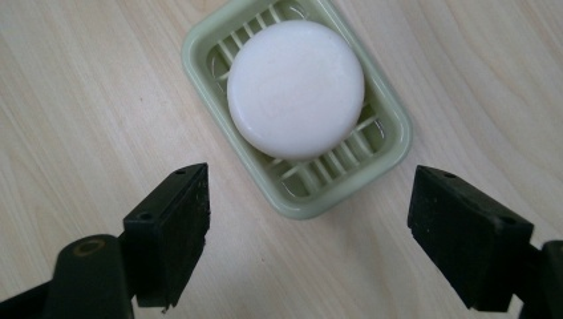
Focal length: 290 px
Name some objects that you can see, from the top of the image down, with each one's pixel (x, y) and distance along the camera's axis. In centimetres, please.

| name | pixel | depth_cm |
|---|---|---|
| white round soap | [295, 89] | 13.0 |
| green plastic soap dish | [381, 138] | 16.6 |

